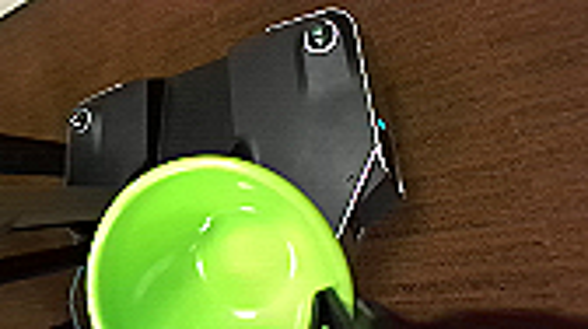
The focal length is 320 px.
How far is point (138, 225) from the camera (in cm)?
16.0
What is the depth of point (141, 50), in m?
0.981
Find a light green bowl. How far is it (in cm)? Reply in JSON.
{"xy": [218, 250], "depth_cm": 17.4}
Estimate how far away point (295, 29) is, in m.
0.516
